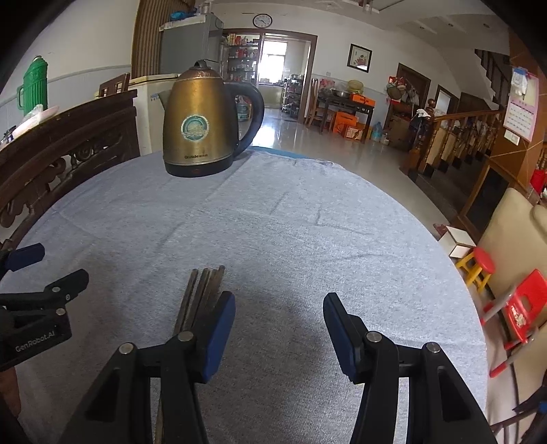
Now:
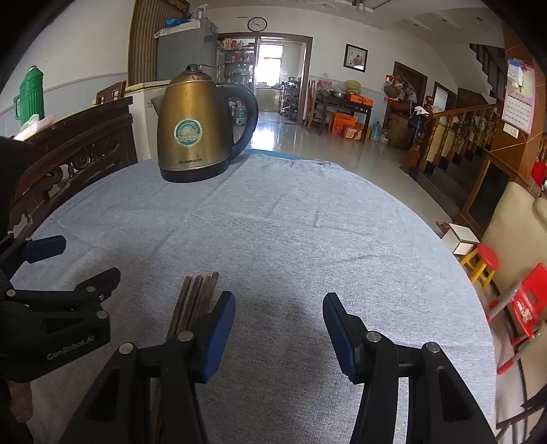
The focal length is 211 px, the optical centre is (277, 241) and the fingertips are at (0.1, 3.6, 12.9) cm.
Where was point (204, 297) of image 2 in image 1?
[211, 289]
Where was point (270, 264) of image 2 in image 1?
[275, 259]
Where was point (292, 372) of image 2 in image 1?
[295, 362]
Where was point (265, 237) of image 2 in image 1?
[269, 233]
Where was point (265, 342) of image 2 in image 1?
[270, 333]
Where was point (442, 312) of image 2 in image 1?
[436, 310]
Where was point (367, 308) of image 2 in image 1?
[366, 304]
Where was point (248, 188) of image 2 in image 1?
[252, 185]
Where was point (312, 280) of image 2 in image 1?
[314, 276]
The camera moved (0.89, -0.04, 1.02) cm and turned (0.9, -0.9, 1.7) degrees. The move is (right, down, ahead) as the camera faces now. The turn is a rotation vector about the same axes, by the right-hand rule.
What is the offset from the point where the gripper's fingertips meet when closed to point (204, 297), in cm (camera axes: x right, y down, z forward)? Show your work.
Same point in image 1: (211, 289)
Lens distortion: too large to triangulate
Estimated depth ≈ 19.0 cm
Right of the camera ≈ -7.1 cm
Down from the camera ≈ 5.5 cm
Offset = (right, down, depth) − fingertips = (-7.1, 5.5, 19.0) − (0.1, 3.6, 12.9) = (-7.2, 1.9, 6.1) cm
Between the fingers? no
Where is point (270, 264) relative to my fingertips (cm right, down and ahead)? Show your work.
Same point in image 1: (275, 259)
Lens distortion: small
With the camera's turn undone = (275, 259) rotated by (-0.9, 0.9, -1.7) degrees = (279, 262)
Parallax in x = 279 − 270 = 9 px, too small to triangulate
Estimated depth ≈ 23.3 cm
Right of the camera = (x − centre x) × depth / focal length = (270 − 277) × 23.3 / 211 = -0.8 cm
Down from the camera = (y − centre y) × depth / focal length = (264 − 241) × 23.3 / 211 = 2.5 cm
Offset = (right, down, depth) − fingertips = (-0.8, 2.5, 23.3) − (0.1, 3.6, 12.9) = (-0.9, -1.1, 10.4) cm
Between the fingers? no
